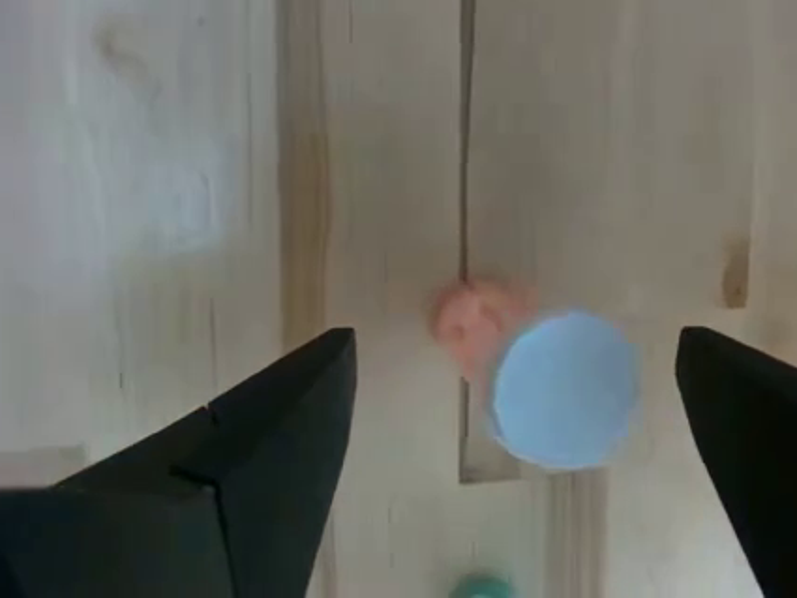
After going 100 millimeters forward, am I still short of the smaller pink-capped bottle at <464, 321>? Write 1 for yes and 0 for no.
0

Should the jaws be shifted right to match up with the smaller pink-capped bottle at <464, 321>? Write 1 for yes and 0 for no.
0

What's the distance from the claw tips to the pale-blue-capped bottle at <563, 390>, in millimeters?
11

